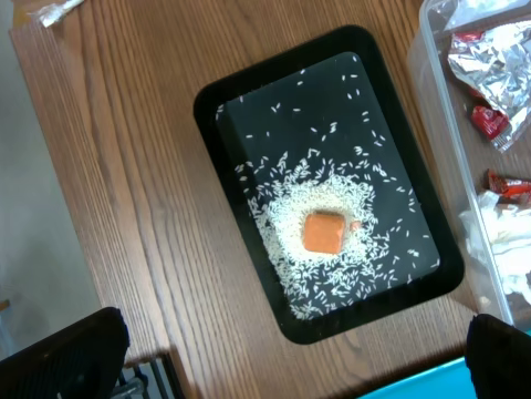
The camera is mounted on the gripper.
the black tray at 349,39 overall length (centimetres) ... 29
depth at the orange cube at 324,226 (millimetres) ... 356
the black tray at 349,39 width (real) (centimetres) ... 20
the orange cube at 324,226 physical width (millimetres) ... 38
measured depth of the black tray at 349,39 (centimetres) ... 37
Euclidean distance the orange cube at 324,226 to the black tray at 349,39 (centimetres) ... 19
